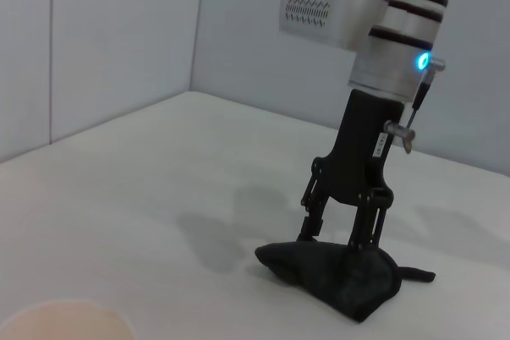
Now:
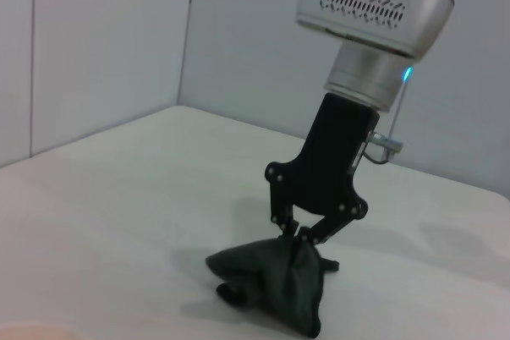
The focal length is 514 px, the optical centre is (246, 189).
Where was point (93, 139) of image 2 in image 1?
[109, 126]
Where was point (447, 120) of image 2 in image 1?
[456, 104]
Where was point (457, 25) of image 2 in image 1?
[466, 10]
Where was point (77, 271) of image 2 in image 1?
[102, 252]
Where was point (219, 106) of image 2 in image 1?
[230, 91]
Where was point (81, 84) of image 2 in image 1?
[98, 72]
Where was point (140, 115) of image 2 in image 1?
[154, 101]
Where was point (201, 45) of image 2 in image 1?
[212, 31]
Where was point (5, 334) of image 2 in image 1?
[48, 308]
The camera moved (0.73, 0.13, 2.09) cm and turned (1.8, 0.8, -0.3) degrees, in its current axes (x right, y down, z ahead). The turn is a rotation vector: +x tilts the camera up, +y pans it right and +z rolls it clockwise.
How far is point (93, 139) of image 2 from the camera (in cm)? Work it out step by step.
In image 1: (109, 126)
Lens distortion: small
Without the rotation = (109, 126) rotated by (-1.8, -0.8, 0.3) degrees = (102, 141)
Disparity in x = 102 - 93 = 9 px, too small to triangulate
Depth by eye: about 71.9 cm
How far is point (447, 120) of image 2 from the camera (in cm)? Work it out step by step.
In image 1: (456, 104)
Lens distortion: small
Without the rotation = (456, 104) rotated by (-1.8, -0.8, 0.3) degrees = (447, 122)
Disparity in y = 122 - 120 = 2 px, too small to triangulate
Depth by eye: about 83.4 cm
